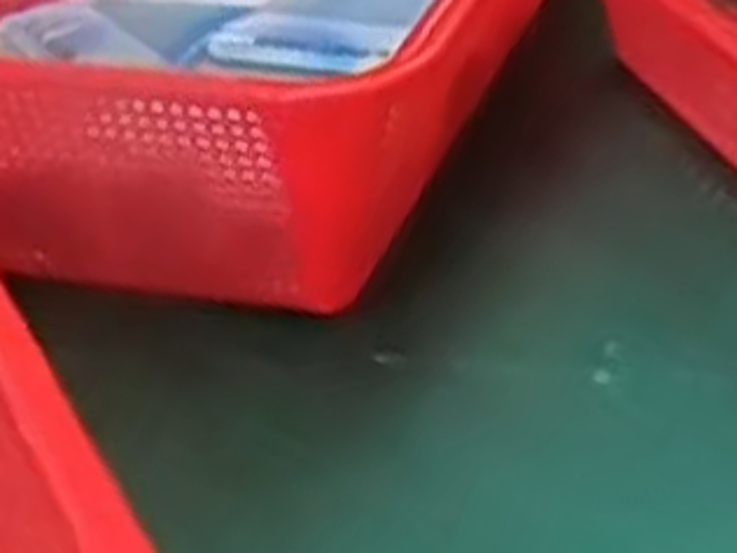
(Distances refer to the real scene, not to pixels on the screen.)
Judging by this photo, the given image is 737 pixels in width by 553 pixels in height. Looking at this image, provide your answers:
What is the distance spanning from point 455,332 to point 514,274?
4.2 centimetres

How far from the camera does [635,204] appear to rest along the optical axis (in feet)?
1.88

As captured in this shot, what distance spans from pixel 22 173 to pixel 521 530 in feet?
0.58

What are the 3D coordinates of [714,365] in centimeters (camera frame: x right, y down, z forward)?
(9.5, 2.4, 48.4)

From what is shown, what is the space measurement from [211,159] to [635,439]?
0.435ft

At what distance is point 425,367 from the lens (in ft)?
1.63

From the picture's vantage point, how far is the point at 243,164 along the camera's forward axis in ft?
1.53

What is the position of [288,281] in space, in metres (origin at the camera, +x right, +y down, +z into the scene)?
(-0.023, 0.001, 0.503)

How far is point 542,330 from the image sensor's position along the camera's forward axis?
50.4 cm

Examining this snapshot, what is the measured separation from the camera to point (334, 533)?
0.44 m

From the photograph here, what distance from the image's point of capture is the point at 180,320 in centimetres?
52.4

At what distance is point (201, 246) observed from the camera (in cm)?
50.4

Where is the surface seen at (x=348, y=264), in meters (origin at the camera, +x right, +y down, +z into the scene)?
(-0.006, -0.003, 0.501)

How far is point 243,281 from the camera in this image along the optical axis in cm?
51.0

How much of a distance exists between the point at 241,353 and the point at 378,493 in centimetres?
7.8

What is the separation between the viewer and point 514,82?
0.67 metres

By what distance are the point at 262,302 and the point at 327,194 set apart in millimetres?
54
